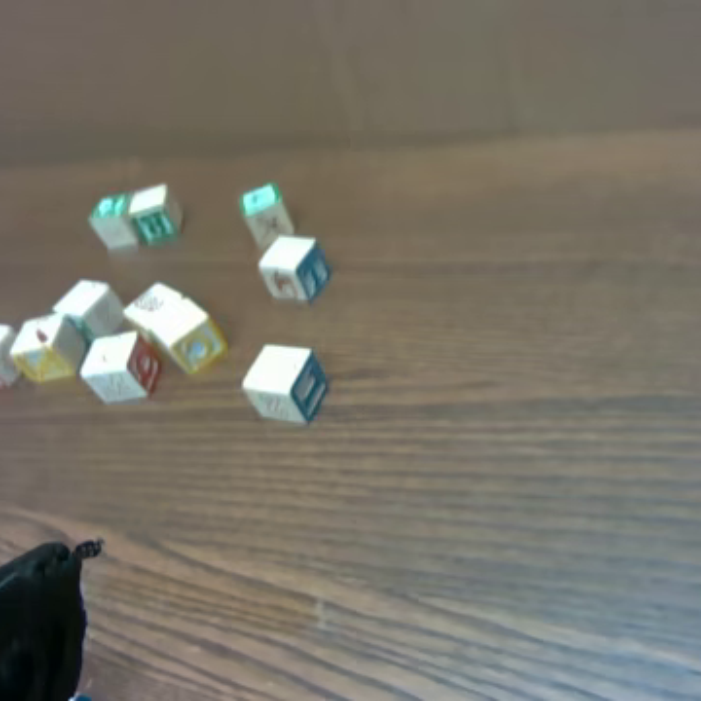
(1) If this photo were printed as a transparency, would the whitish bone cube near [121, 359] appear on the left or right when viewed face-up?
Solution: left
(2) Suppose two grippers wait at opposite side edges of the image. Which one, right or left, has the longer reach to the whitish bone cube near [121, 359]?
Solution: right
